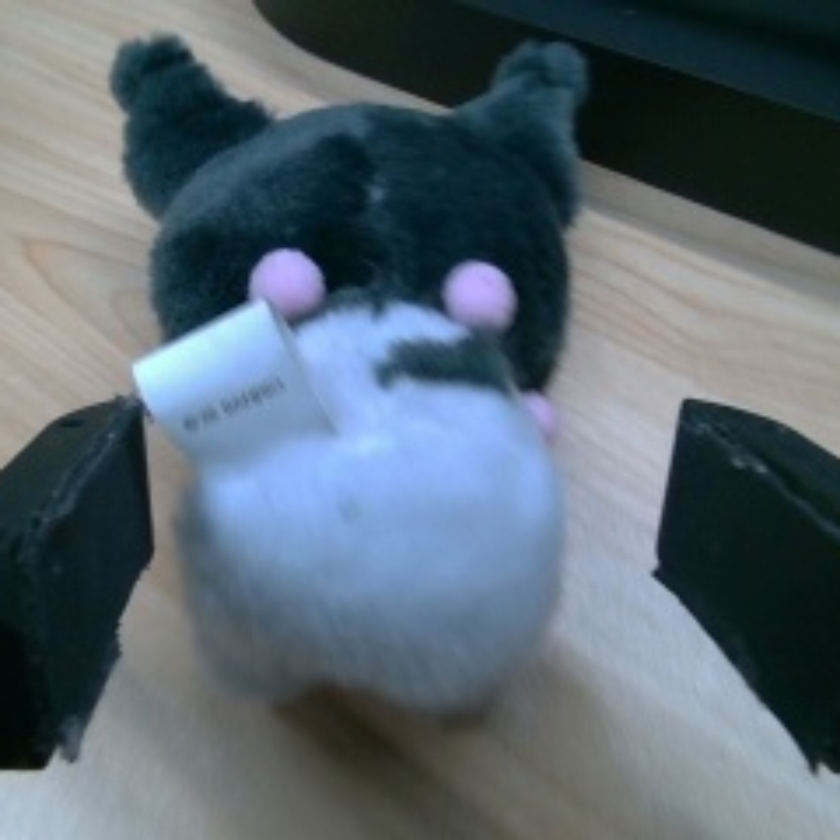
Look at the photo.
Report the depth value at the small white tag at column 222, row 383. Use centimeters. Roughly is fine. 8 cm
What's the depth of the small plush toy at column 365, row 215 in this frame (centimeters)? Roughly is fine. 11 cm
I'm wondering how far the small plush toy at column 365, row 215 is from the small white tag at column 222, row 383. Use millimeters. 43 mm
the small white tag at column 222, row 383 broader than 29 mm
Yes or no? No
